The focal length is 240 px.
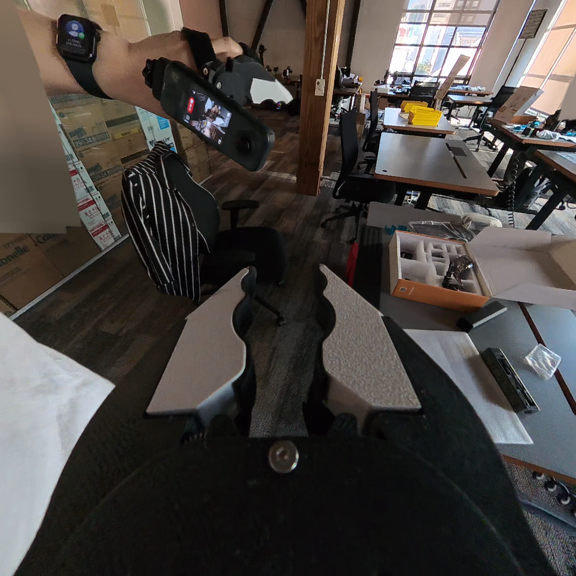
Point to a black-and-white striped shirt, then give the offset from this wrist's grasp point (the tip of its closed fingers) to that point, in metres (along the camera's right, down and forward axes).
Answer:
(162, 224), offset (-0.553, -0.266, 0.912)

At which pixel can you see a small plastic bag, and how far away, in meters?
(542, 361), 0.714 meters

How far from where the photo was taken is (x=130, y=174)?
3.048 ft

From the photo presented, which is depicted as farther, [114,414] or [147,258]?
[147,258]

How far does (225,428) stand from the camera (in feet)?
0.191

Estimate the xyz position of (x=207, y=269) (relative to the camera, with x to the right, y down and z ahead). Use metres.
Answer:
(-0.413, -0.096, 1.239)

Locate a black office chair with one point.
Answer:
(243, 249)

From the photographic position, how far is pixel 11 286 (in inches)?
62.69

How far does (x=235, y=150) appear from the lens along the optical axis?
9.64 inches

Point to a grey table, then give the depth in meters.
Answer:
[554,414], 0.615 meters

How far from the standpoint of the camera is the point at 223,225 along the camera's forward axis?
2.527 meters

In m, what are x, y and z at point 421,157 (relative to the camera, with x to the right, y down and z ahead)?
(1.064, -1.044, 1.927)

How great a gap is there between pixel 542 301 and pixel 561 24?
7.973 meters

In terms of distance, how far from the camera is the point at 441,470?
0.051m

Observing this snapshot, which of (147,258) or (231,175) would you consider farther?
(231,175)

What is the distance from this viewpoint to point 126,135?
83.16 inches

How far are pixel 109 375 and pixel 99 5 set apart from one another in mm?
2569

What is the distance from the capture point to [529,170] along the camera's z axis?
2758 mm

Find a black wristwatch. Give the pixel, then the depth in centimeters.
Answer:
(76,37), 24.4 centimeters

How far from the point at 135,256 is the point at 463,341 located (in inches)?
94.42

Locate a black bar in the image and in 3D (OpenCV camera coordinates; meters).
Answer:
[508,380], at (0.581, 0.244, 0.637)

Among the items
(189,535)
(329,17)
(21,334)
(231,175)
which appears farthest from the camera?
(231,175)

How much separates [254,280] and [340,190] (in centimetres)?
234.0
